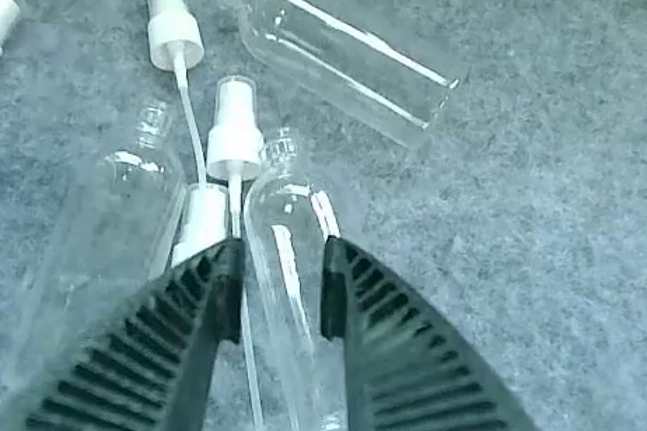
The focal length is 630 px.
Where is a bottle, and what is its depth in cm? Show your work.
Position in the image: (293, 206)
Edges: (289, 421), (303, 149)
Span in the image = √((303 − 289)² + (421 − 149)²) = 272 px
True span ≈ 10.6 cm
Depth = focal length × true span ÷ span in the image = 630 × 10.6 ÷ 272 = 24.6 cm
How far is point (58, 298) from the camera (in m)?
0.243
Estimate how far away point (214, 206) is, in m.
0.245
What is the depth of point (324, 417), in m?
0.230
